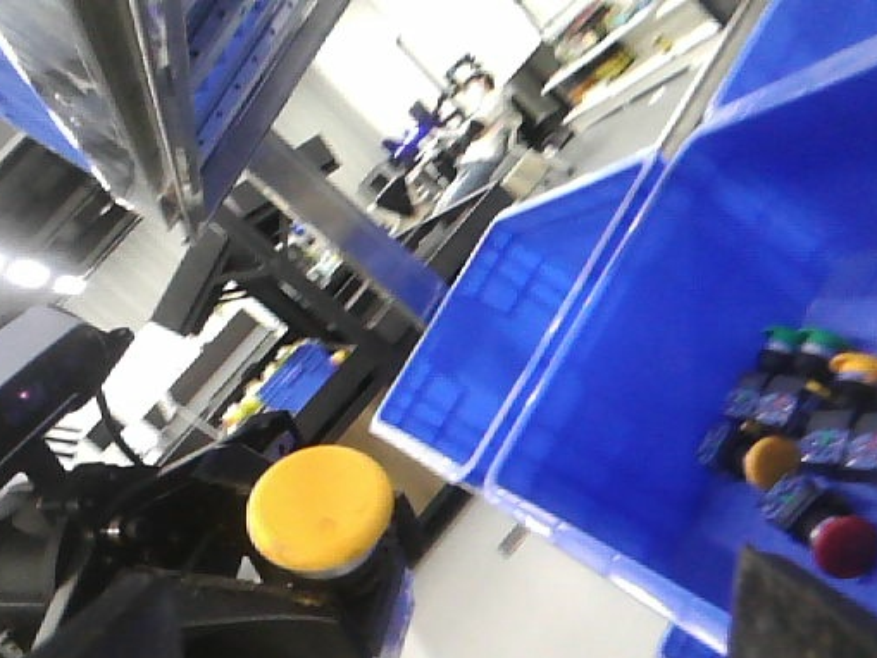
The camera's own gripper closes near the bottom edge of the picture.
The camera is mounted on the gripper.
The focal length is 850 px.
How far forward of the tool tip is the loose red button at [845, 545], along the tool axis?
32.7 centimeters.
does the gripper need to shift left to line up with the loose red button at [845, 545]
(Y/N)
N.
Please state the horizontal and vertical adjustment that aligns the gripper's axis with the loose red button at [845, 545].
Right by 22.5 centimeters and down by 17.9 centimeters.
